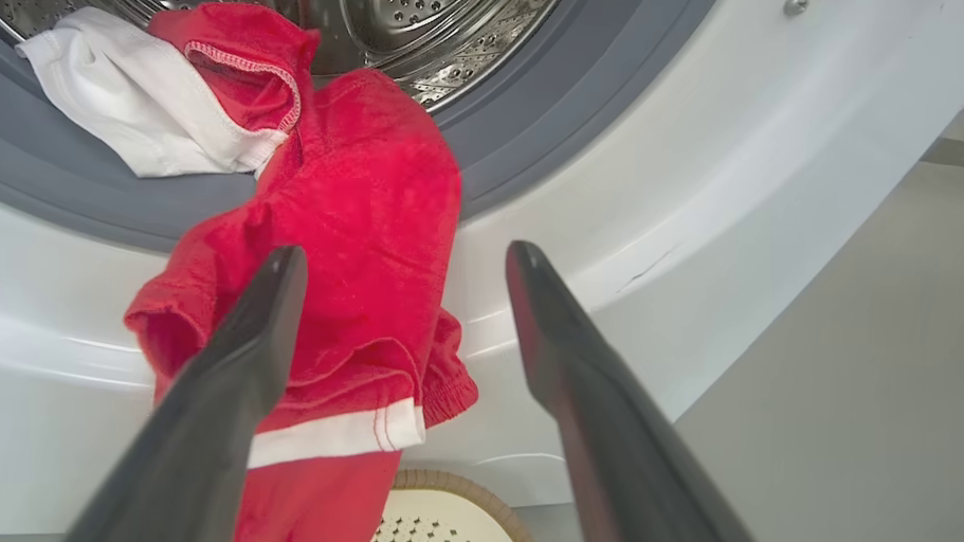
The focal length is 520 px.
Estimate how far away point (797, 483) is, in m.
0.558
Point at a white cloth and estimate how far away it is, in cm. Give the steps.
Location: (124, 84)
Edges: (50, 29), (234, 172)
Span in pixels = sqrt((234 - 50)^2 + (172 - 29)^2) = 233 px
Real span ≈ 11.2 cm
Distance from the camera = focal length * real span / span in pixels = 520 * 11.2 / 233 = 25.0 cm
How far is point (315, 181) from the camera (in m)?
0.225
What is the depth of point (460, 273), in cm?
26.9
